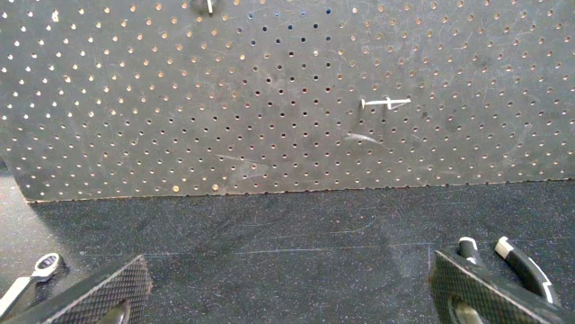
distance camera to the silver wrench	0.294 m
